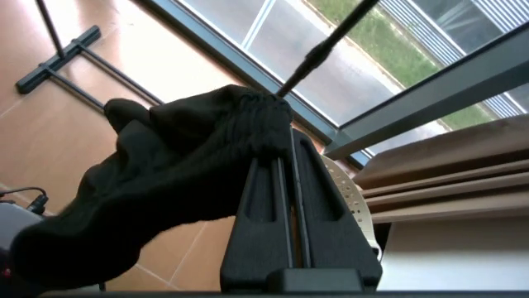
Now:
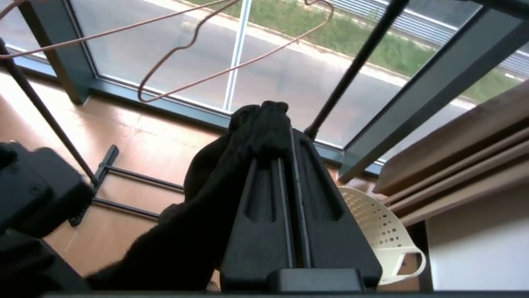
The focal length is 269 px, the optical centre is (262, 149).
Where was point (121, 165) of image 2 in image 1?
[99, 52]
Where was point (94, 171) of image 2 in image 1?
[64, 44]
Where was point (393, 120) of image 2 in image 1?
[397, 110]
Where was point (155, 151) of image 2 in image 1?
[141, 52]
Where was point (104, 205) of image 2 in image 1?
[64, 85]
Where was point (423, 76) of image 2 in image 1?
[447, 73]
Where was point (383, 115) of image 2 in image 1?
[388, 103]
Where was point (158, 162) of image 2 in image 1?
[140, 65]
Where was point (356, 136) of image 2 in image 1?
[352, 119]
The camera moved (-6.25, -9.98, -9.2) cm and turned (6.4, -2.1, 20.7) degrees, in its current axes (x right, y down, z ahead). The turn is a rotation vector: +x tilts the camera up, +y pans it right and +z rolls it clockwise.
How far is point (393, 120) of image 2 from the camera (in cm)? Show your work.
Match in image 1: (397, 110)
Lens distortion: small
Without the rotation = (397, 110) rotated by (-6.4, 2.1, -20.7) degrees = (389, 93)
Parallax in y = 93 - 120 = -27 px
Pixels from centre = 93 - 149 = -56 px
Depth = (focal length * move down - pixels from centre * move ahead) / parallax = (269 * (-9.98) - (-56) * (-9.2)) / (-27) = (-2684.62 - 515.2) / (-27) = -3199.82 / (-27) = 118.5 cm
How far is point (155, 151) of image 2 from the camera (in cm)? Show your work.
Match in image 1: (141, 52)
Lens distortion: small
Without the rotation = (141, 52) rotated by (-6.4, 2.1, -20.7) degrees = (135, 130)
Parallax in y = 130 - 151 = -21 px
Pixels from centre = 130 - 149 = -19 px
Depth = (focal length * move down - pixels from centre * move ahead) / parallax = (269 * (-9.98) - (-19) * (-9.2)) / (-21) = (-2684.62 - 174.8) / (-21) = -2859.42 / (-21) = 136.2 cm
